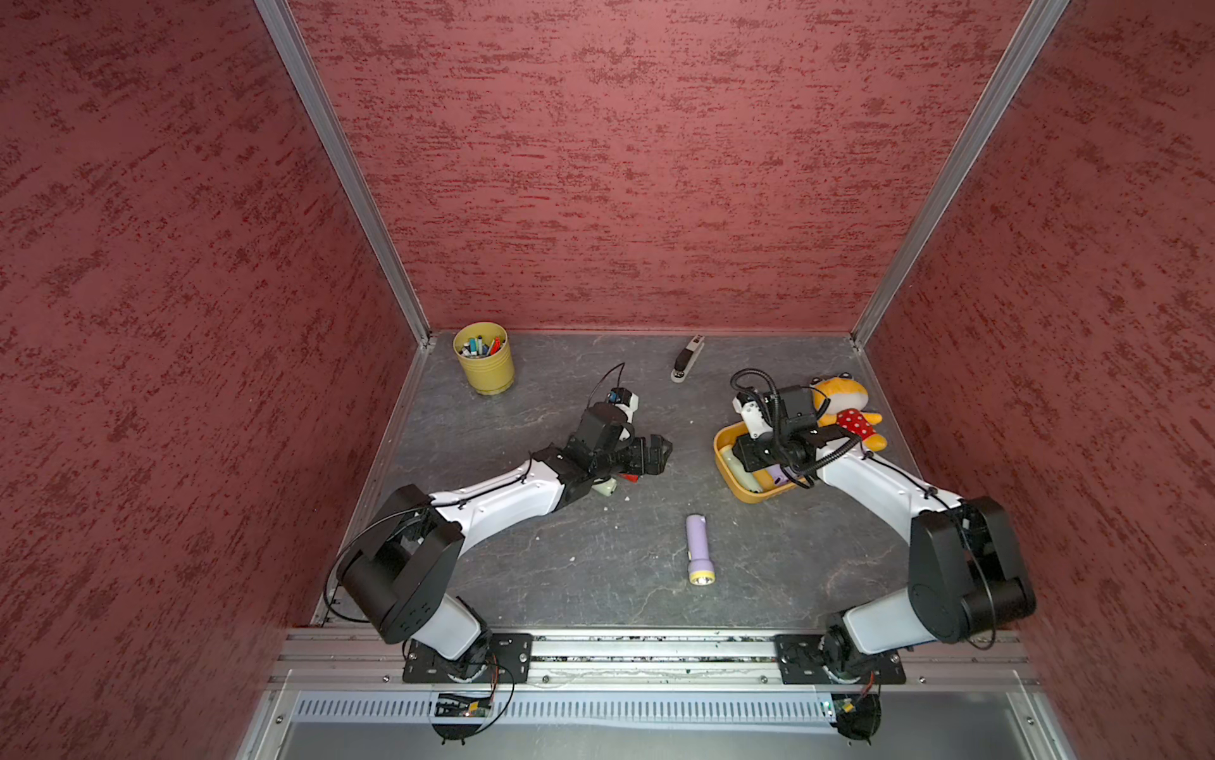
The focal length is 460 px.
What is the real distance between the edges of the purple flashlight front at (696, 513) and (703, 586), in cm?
12.7
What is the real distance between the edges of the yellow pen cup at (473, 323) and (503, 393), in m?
0.173
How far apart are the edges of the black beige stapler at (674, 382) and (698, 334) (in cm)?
13.9
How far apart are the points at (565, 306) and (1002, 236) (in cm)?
91.1
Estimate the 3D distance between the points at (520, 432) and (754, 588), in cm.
57.7
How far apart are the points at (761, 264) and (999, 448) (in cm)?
59.0
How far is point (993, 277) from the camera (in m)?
0.831
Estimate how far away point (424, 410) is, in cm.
107.5
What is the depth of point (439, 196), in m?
0.966
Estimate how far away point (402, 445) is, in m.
1.020
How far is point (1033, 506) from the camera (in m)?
0.750
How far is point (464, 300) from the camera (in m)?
1.189
